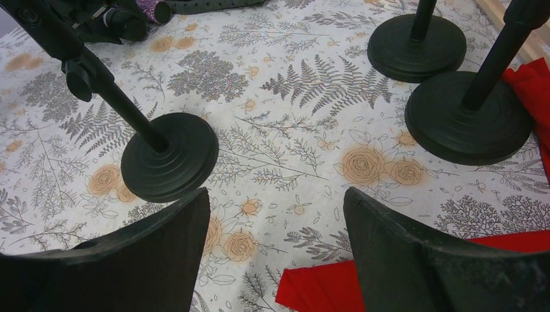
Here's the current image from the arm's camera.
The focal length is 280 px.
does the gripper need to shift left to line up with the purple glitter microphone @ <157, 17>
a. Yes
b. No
a
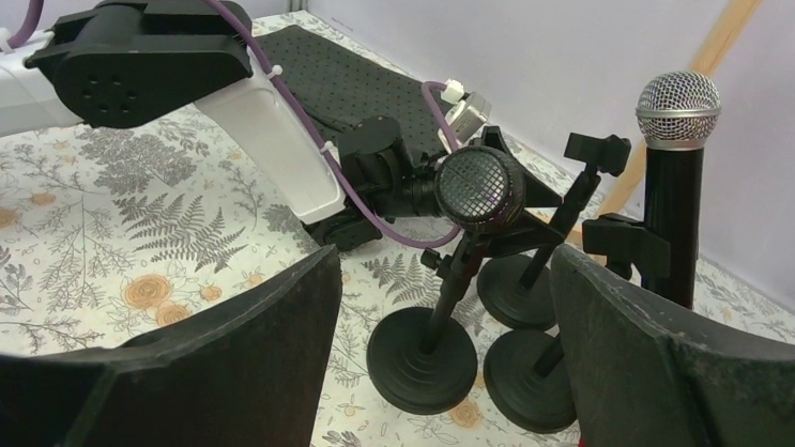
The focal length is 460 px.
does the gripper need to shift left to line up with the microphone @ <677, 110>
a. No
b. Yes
a
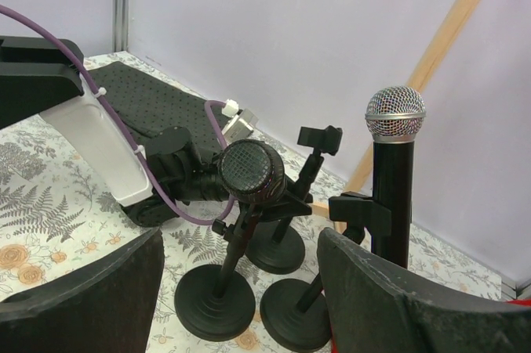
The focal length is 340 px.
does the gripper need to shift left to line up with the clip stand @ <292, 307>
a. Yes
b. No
b
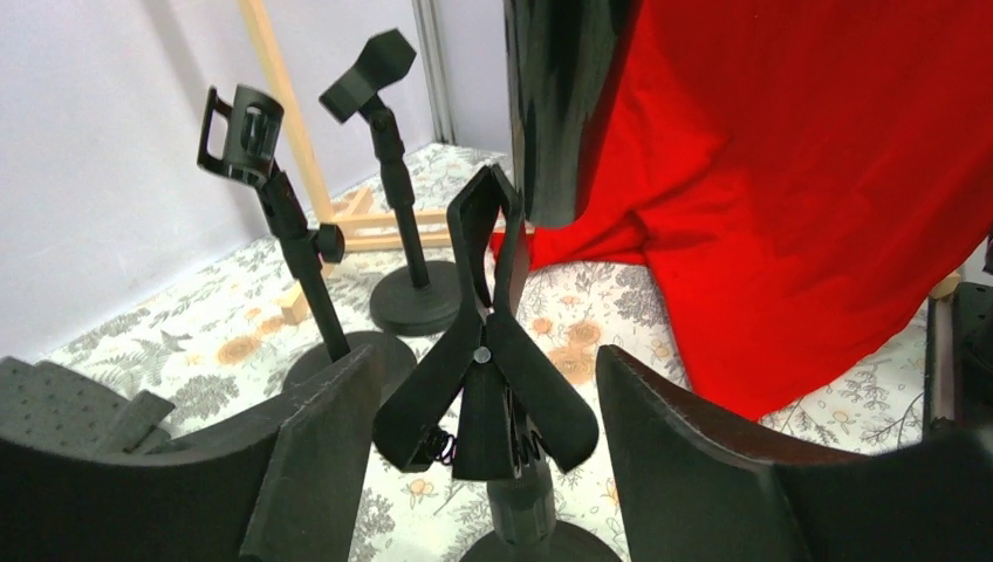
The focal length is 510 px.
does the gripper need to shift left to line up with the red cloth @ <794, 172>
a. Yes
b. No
b
